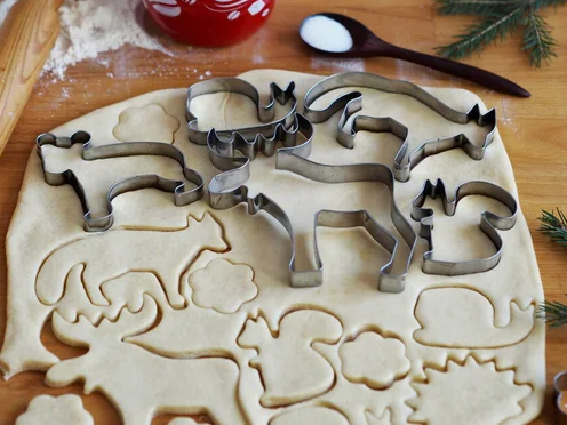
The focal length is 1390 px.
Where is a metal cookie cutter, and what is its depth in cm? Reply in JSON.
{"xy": [393, 125], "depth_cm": 70.0}
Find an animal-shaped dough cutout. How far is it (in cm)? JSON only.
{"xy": [129, 258], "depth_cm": 65.3}
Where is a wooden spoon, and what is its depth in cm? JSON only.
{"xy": [386, 49], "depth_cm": 74.3}
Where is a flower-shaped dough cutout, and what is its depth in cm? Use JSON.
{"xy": [374, 360], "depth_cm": 62.0}
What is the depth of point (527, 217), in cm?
67.8
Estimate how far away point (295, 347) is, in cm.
62.5
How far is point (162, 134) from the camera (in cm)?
70.3
